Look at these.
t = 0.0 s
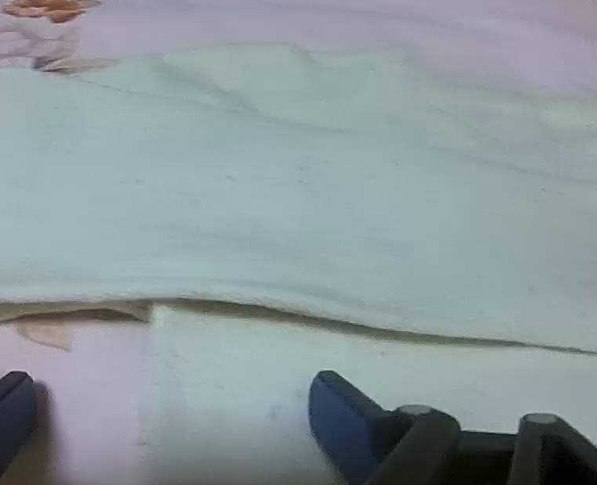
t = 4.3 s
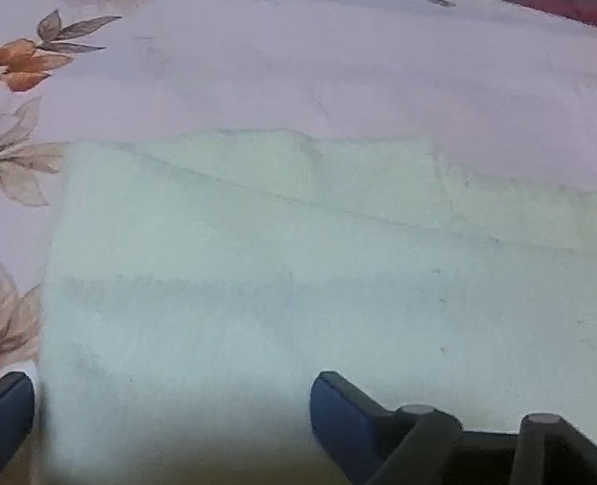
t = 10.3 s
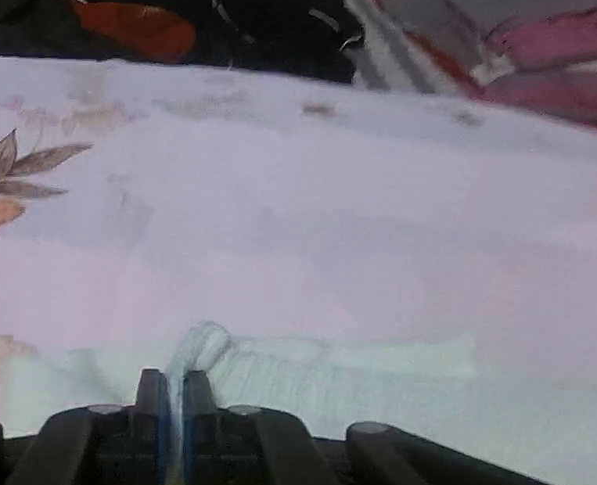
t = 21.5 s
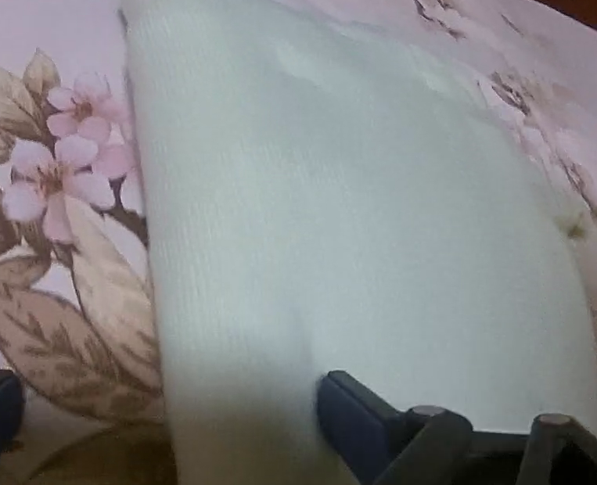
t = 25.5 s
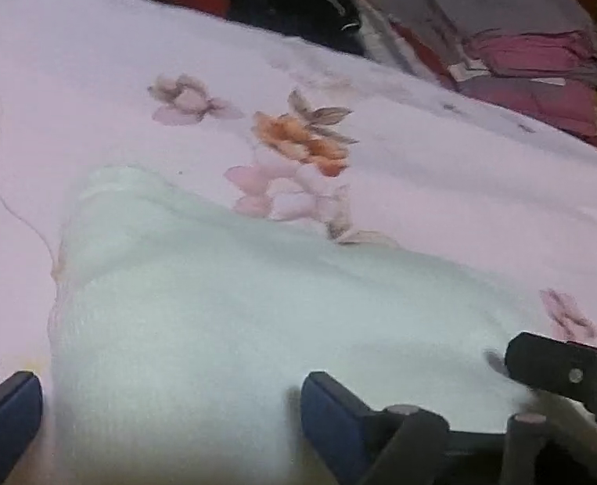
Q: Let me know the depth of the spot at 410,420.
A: About 105 millimeters.
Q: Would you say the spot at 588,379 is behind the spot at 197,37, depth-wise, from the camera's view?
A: No.
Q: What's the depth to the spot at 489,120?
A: About 518 millimeters.
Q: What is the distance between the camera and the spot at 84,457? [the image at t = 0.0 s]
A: About 133 millimeters.
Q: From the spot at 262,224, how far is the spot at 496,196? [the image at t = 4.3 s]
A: About 109 millimeters.
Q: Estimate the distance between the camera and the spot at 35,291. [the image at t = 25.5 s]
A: About 209 millimeters.
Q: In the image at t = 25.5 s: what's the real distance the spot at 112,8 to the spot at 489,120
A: About 344 millimeters.
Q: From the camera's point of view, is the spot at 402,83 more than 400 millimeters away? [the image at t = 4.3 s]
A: No.
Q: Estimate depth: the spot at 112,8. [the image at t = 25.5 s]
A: About 392 millimeters.
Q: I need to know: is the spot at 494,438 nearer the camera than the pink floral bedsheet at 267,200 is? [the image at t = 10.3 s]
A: Yes.
